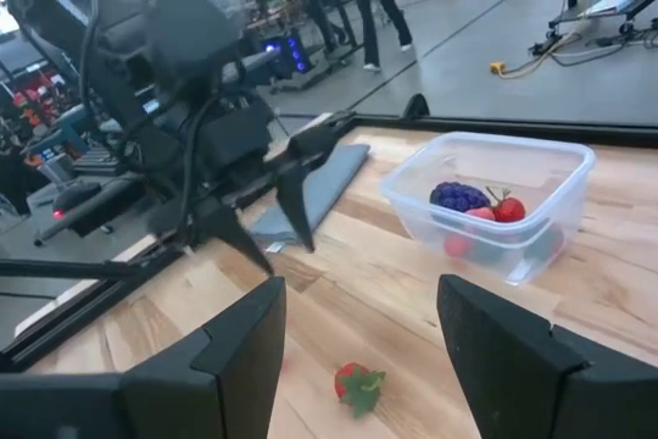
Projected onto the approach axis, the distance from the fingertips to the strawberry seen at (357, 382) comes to 0.156 m.
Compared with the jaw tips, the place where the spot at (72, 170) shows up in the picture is higher.
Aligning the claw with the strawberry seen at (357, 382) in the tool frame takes 0.014 m right and 0.176 m down.
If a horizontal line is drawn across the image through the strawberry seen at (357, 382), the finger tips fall above it.
